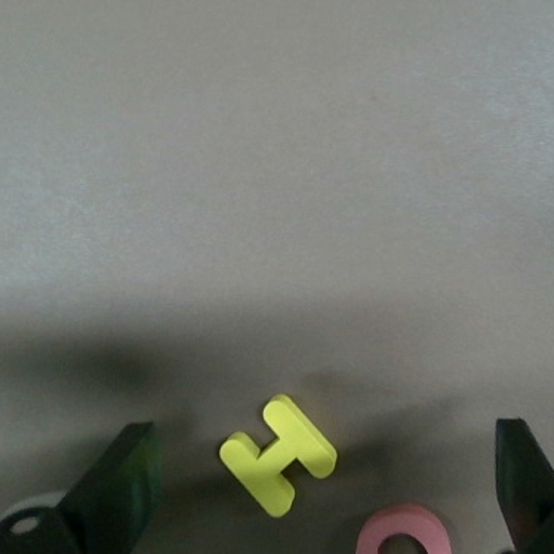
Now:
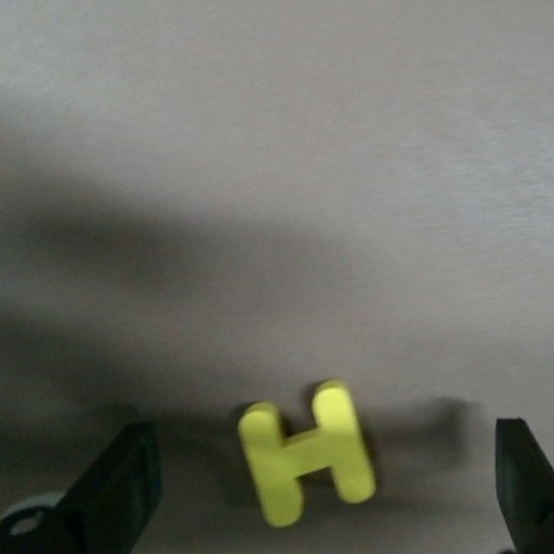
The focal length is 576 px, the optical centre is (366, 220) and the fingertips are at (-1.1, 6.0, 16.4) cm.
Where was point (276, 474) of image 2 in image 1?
[265, 479]
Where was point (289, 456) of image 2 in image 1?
[266, 463]
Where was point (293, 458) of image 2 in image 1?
[269, 462]
